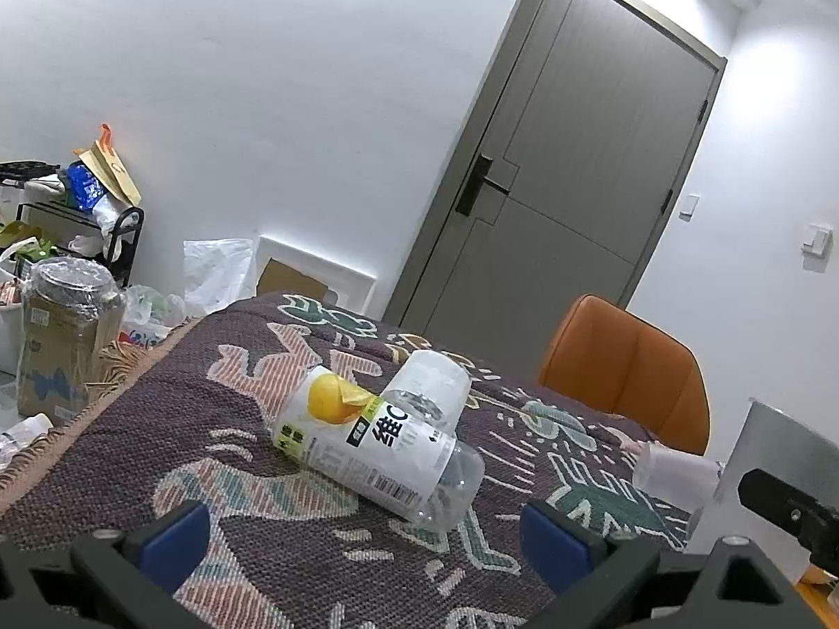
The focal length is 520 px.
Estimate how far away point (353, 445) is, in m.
0.304
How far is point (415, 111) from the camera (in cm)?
159.4
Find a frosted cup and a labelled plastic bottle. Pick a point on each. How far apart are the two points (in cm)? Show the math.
Frosted cup: at (774, 444), depth ≈ 18.1 cm
Labelled plastic bottle: at (335, 428), depth ≈ 30.5 cm
Offset across the image ≈ 20.5 cm
Depth offset = 30.5 − 18.1 = 12.4 cm
Total distance = √(offset across the image² + depth offset²) = √(20.5² + 12.4²) = 24.0 cm
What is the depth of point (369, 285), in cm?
182.0
